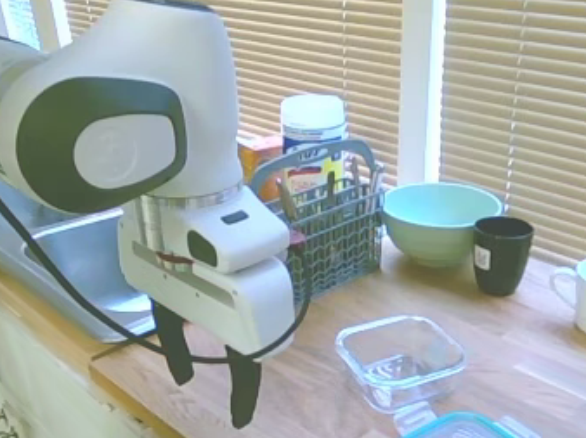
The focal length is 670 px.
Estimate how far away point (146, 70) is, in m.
0.430
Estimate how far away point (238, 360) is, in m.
0.562
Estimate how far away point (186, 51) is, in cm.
44.4
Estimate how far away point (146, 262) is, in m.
0.591
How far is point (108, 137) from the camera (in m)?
0.406
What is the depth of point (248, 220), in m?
0.507
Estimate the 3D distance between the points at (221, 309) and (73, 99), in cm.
19.7
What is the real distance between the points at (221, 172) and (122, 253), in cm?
17.0
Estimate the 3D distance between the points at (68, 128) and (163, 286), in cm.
21.2
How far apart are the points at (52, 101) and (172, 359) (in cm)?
30.4
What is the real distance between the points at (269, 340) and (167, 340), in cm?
16.3
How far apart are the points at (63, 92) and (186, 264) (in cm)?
17.1
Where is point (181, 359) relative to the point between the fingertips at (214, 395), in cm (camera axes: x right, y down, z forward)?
-3.3, -3.4, 0.6
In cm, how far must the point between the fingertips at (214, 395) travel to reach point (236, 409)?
5.3
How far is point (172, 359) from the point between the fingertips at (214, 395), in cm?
5.3
